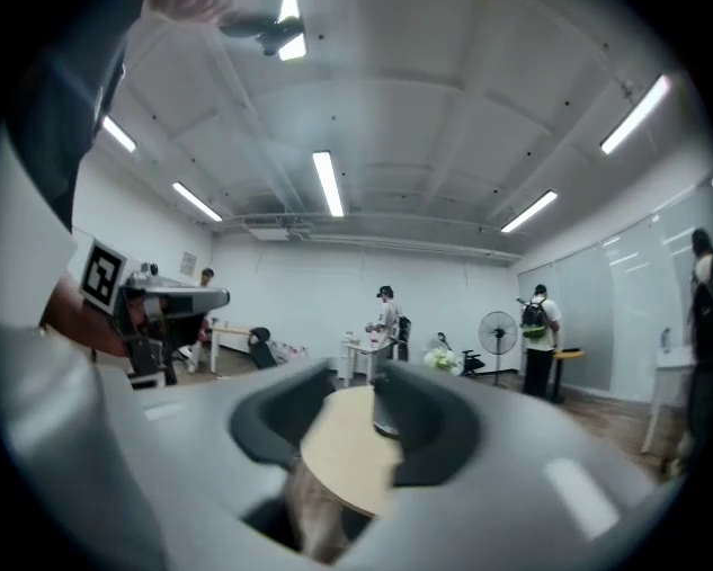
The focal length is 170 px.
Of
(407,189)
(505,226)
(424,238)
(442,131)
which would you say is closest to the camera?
(442,131)

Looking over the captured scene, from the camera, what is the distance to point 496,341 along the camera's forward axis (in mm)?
2571

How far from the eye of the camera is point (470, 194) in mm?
2873

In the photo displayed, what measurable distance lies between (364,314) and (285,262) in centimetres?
225.9

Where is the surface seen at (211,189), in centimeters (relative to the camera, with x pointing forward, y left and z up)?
(286.3, 334.7, 218.0)

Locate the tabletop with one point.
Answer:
(340, 454)

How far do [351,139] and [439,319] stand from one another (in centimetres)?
372.2

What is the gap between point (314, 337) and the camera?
3.52 metres

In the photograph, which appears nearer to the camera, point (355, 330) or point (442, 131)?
point (442, 131)

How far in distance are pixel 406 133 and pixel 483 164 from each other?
1.48 m

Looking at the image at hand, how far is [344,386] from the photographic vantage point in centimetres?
268.2

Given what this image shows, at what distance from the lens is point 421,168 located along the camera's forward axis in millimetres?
2537

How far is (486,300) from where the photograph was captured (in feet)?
11.07

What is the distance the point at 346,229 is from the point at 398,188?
1.52m

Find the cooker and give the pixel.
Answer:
(386, 404)

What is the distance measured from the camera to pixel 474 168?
7.411 ft

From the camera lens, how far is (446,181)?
8.976 feet

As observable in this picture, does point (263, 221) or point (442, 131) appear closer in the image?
point (442, 131)

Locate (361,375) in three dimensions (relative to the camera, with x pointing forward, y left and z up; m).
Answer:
(3.228, -0.092, -1.826)
